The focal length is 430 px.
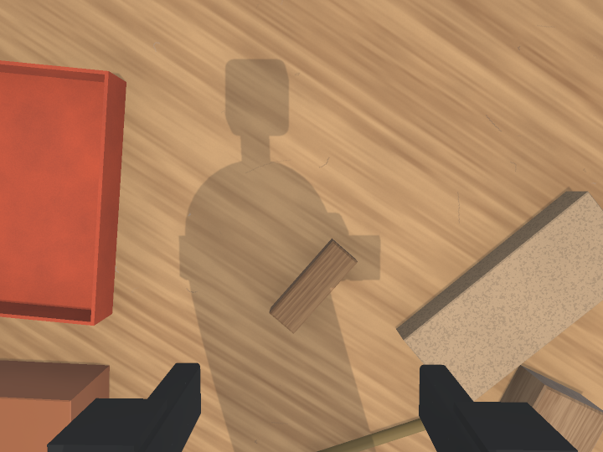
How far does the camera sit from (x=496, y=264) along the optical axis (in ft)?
0.89

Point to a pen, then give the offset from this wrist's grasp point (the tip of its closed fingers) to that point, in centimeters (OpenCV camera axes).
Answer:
(378, 438), offset (5.1, 9.3, 15.3)

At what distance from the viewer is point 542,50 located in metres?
0.28

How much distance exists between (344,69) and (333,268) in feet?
0.43

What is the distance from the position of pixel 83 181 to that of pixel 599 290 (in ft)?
1.13

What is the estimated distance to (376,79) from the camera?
0.935 ft

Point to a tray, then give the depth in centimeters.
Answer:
(59, 191), 28.8 centimeters

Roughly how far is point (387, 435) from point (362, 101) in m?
0.23

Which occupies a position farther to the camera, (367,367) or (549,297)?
(367,367)

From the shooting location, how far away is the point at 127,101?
0.29m

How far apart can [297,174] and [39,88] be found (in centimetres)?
18.0

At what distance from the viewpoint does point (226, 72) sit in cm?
28.5

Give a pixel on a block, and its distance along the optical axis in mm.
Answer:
[312, 285], 281 mm

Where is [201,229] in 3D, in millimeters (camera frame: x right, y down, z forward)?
(-69, 3, 294)

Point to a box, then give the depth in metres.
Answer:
(515, 296), 0.273 metres

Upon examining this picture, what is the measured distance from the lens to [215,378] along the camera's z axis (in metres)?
0.30

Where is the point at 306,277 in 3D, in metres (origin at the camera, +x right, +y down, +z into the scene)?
(0.004, 0.034, 0.280)

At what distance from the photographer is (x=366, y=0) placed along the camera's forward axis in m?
0.28

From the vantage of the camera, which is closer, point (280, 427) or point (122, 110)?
point (122, 110)

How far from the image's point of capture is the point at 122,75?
0.28 m
